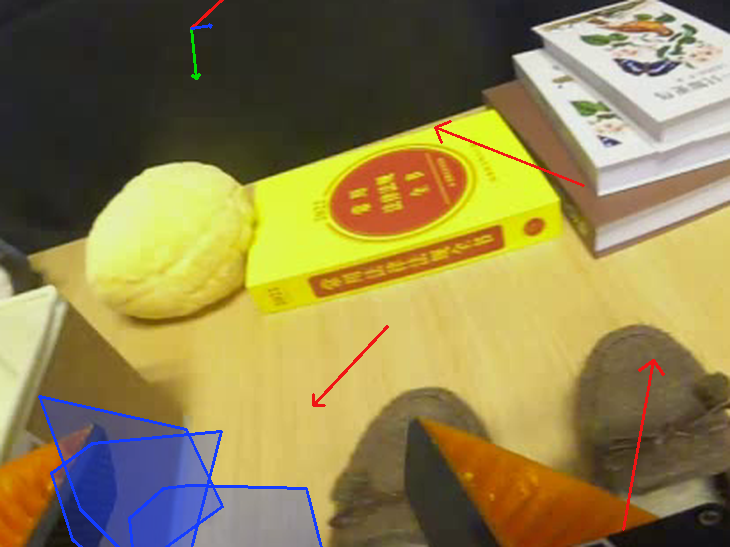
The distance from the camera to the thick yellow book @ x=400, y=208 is four hundred seventy-five millimetres.
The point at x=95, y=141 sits six hundred seventy-one millimetres from the camera.
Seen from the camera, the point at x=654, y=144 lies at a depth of three hundred ninety-four millimetres.
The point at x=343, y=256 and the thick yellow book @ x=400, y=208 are sixty-nine millimetres apart.
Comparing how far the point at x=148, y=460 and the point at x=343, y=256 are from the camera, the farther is the point at x=343, y=256.
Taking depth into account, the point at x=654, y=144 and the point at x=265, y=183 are three hundred sixty-three millimetres apart.
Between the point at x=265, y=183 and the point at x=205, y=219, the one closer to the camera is the point at x=205, y=219.
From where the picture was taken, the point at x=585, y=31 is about five hundred seven millimetres away.
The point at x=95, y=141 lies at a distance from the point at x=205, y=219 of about three hundred forty millimetres.
